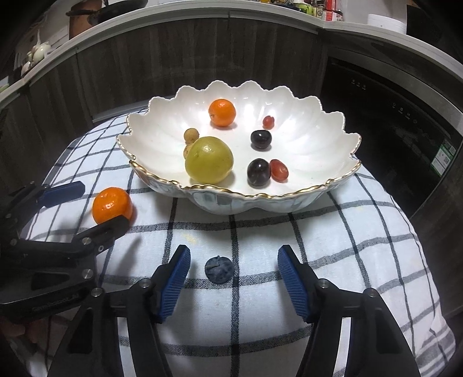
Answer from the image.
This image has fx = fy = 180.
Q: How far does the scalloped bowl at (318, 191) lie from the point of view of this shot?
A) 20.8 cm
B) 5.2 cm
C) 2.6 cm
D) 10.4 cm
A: D
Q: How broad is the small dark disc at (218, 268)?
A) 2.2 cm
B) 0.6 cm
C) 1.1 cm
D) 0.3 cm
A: A
